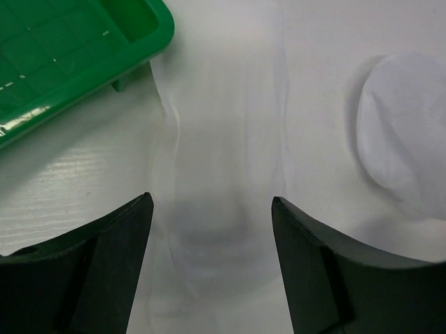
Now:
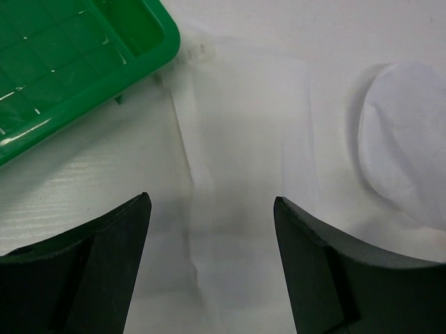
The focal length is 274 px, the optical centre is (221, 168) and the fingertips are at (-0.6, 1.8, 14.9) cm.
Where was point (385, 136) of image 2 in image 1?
[383, 125]
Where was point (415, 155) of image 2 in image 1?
[413, 143]
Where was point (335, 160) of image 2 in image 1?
[334, 150]
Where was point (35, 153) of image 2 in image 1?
[35, 138]
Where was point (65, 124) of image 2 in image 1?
[63, 105]
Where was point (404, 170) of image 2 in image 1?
[403, 160]
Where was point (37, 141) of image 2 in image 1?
[35, 121]
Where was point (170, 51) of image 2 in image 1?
[164, 37]
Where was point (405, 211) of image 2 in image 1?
[406, 202]
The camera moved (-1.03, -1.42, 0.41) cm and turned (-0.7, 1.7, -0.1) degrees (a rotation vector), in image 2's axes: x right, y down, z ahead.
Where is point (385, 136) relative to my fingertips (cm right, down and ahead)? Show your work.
Same point in image 1: (383, 125)
Lens distortion: small
Corrected for the turn = (383, 125) rotated by (0.7, -1.7, 0.1) degrees = (373, 123)
Shift in y = 123 - 136 = -13 px
Pixels from centre = 123 - 168 = -45 px
Depth = (focal length * move down - pixels from centre * move ahead) / shift = (274 * (-1.42) - (-45) * 0.41) / (-13) = (-389.08 - (-18.45)) / (-13) = -370.63 / (-13) = 28.5 cm
Right of the camera ≈ 17.3 cm
Down from the camera ≈ -3.5 cm
From the fingertips = (right, down, depth) - fingertips = (17.3, -3.5, 28.5) - (-0.6, 1.8, 14.9) = (17.9, -5.3, 13.6) cm
Is that point where the fingertips would close? no
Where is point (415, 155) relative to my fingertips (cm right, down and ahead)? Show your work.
Same point in image 1: (413, 143)
Lens distortion: small
Corrected for the turn = (413, 143) rotated by (0.7, -1.7, 0.1) degrees = (401, 140)
Shift in y = 140 - 155 = -15 px
Pixels from centre = 140 - 168 = -28 px
Depth = (focal length * move down - pixels from centre * move ahead) / shift = (274 * (-1.42) - (-28) * 0.41) / (-15) = (-389.08 - (-11.48)) / (-15) = -377.6 / (-15) = 25.2 cm
Right of the camera ≈ 18.1 cm
Down from the camera ≈ -1.2 cm
From the fingertips = (right, down, depth) - fingertips = (18.1, -1.2, 25.2) - (-0.6, 1.8, 14.9) = (18.7, -3.0, 10.3) cm
Is that point where the fingertips would close? no
